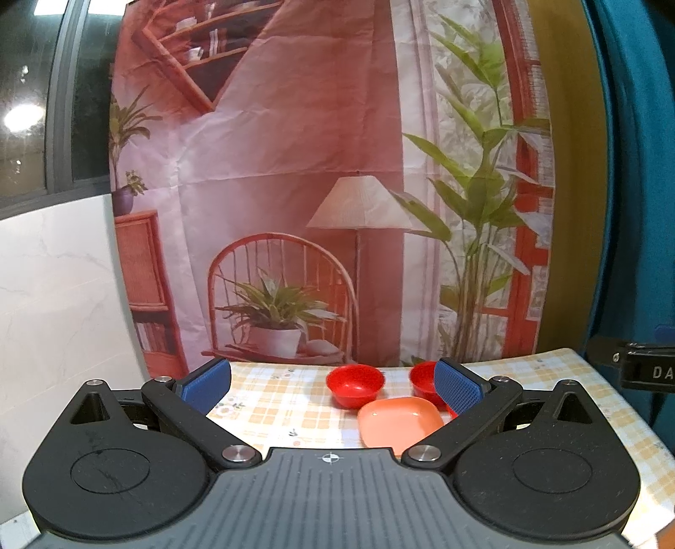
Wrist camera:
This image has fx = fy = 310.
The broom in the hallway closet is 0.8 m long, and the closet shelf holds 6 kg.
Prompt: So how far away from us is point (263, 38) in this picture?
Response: 55.7 cm

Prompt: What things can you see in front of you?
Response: Bowls, a plate, a checkered tablecloth, a printed backdrop, a curtain, a window and gripper jaws.

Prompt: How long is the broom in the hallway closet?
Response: 0.8 m

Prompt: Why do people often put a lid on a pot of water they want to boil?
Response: It traps heat, so the water boils faster.

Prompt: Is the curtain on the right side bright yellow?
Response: No, it's blue.

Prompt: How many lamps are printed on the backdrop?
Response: One

